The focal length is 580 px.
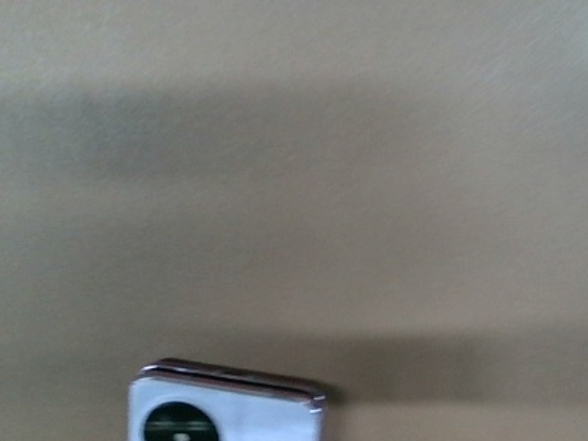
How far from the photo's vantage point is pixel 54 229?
22.8cm

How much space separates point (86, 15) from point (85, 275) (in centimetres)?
9.4

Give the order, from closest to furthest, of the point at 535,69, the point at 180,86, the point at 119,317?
the point at 535,69
the point at 180,86
the point at 119,317

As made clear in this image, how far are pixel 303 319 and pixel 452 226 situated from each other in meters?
0.07

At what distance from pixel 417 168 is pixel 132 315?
12.3 centimetres

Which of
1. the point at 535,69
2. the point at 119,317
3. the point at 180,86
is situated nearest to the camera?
the point at 535,69

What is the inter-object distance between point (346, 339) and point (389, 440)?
47 millimetres

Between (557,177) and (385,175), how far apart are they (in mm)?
60

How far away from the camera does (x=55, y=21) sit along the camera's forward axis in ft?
0.69

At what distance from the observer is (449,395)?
215mm

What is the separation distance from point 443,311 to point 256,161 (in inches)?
3.44

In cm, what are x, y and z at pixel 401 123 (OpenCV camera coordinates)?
(3.7, -3.3, 19.7)

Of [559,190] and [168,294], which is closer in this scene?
[559,190]

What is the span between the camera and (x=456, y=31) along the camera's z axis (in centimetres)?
18.8

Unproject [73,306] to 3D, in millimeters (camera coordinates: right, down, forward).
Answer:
(-86, 34, 234)

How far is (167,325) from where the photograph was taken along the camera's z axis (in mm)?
229

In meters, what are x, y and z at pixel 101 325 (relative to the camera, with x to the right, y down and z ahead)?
(-0.075, 0.042, 0.234)

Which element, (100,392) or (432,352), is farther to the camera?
(100,392)

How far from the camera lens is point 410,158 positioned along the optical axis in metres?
0.20

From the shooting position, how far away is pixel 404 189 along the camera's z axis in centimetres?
20.1

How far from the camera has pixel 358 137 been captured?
201 mm

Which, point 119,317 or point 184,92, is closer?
point 184,92

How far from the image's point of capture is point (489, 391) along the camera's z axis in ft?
0.69
